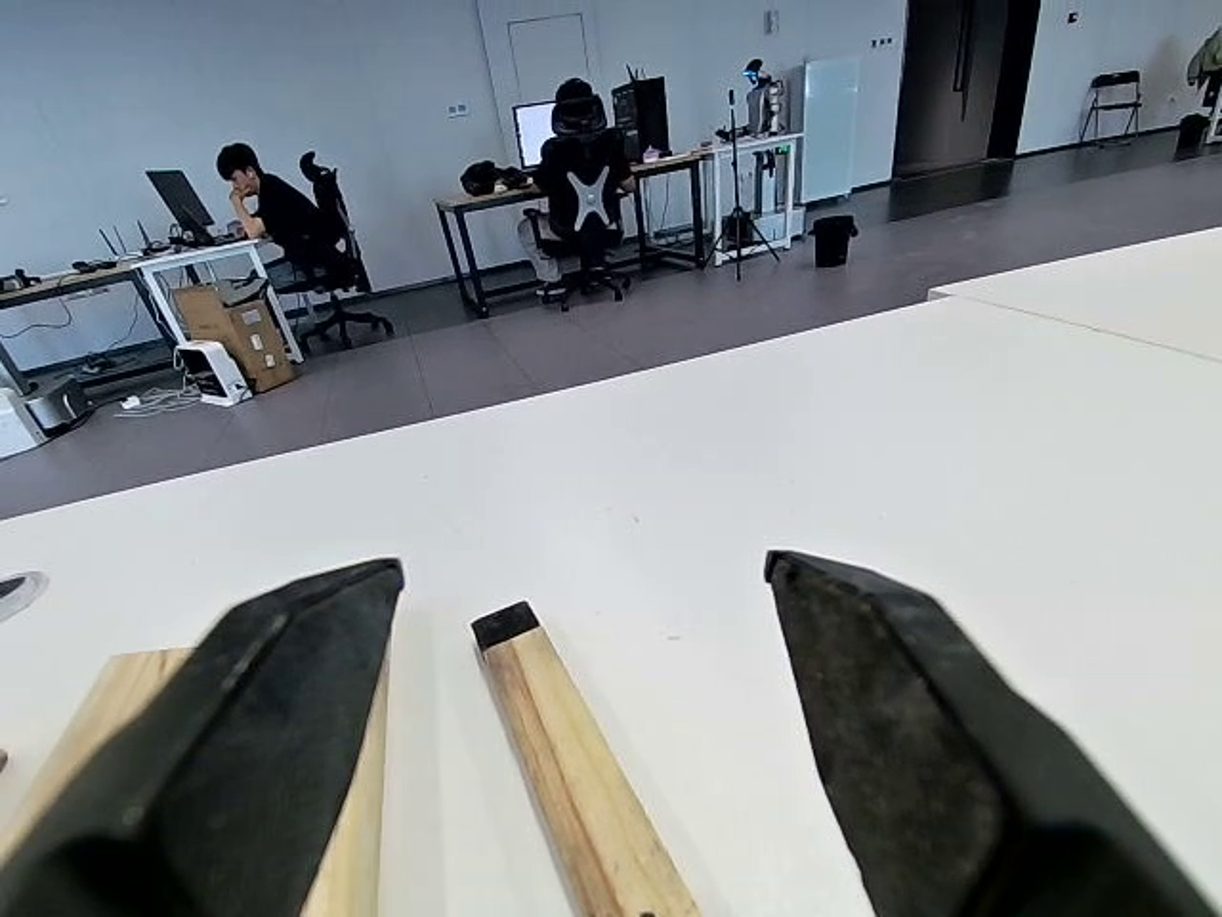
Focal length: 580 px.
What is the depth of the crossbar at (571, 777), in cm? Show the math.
True size ~ 2.5 cm
Opposite edges: (535, 798), (614, 754)
Size in pixels = sqrt((614 - 535)**2 + (798 - 754)**2) = 90 px
Depth = focal length * true size / size in pixels = 580 * 2.5 / 90 = 16.1 cm
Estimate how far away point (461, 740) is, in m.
0.197
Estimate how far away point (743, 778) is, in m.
0.170
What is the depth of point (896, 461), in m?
0.298
